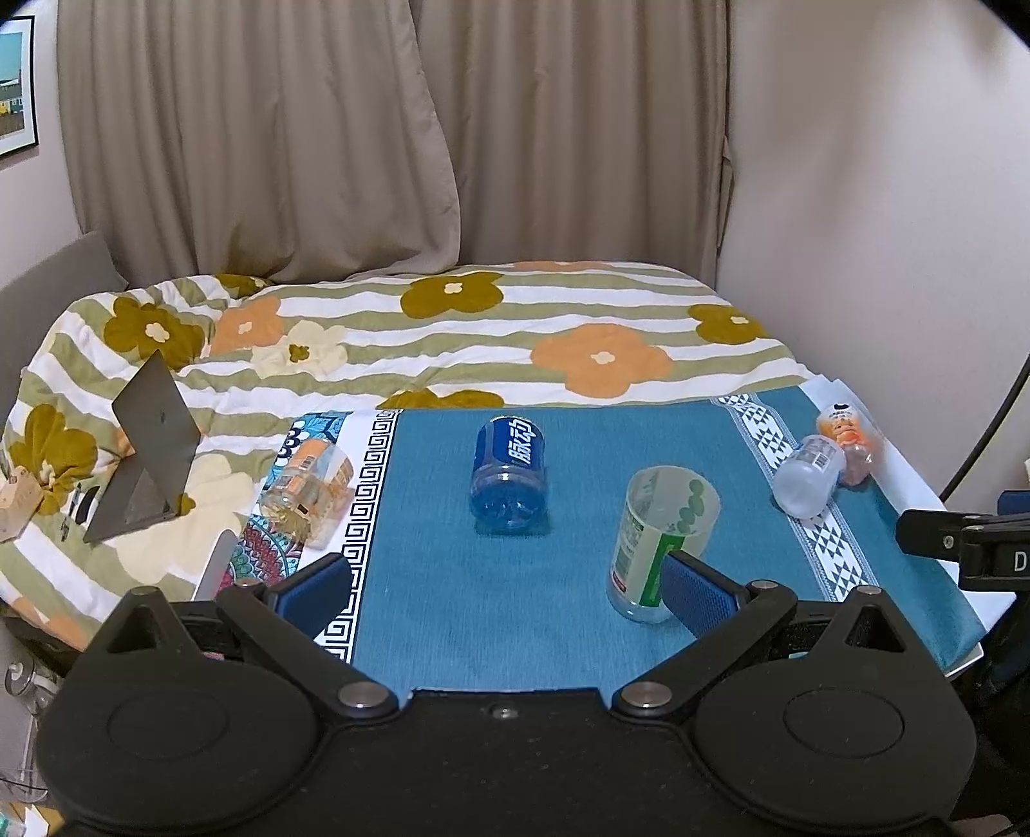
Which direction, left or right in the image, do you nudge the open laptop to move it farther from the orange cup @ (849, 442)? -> Left
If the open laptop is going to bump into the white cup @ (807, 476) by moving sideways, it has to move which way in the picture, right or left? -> Right
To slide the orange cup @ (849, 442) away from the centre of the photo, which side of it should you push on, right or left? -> Left
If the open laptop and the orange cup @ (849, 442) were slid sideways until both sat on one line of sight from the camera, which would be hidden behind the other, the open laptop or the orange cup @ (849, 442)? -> The open laptop
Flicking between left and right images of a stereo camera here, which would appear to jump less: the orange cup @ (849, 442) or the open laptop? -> The open laptop
